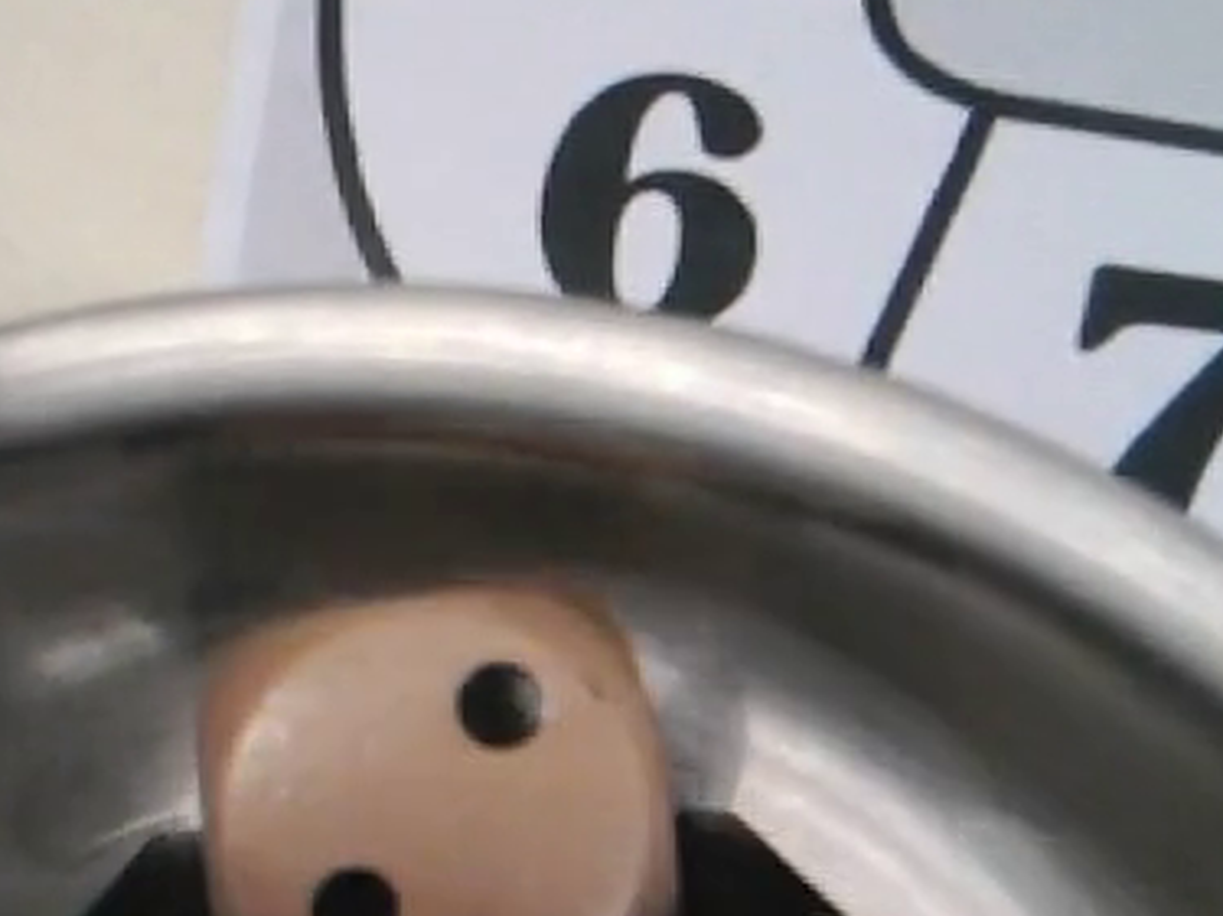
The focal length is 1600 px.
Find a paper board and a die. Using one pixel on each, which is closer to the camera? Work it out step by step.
Paper board: at (712, 50), depth ≈ 14.4 cm
Die: at (435, 823), depth ≈ 10.6 cm
Compare the depths: 10.6 < 14.4
Closer: die
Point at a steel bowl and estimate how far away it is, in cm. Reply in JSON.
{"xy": [422, 347], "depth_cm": 10.3}
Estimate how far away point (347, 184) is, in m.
0.15
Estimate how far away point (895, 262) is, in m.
0.14
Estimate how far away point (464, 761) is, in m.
0.11
